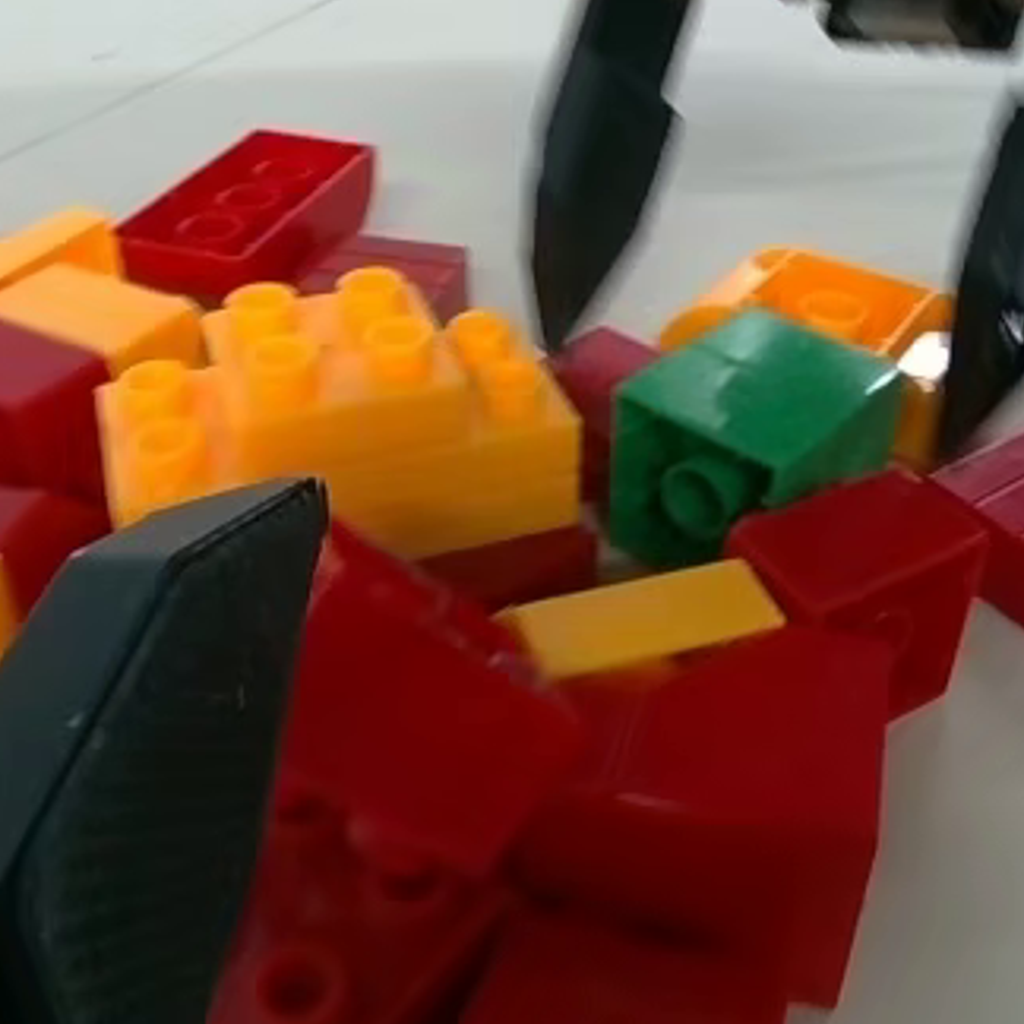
What is the real-world size of the green block seen at column 769, row 412 at its longest in meters?
0.042 meters
Tell me how far into the scene the green block seen at column 769, row 412 sits, measured from the camera. Measure in meters.
0.168 meters
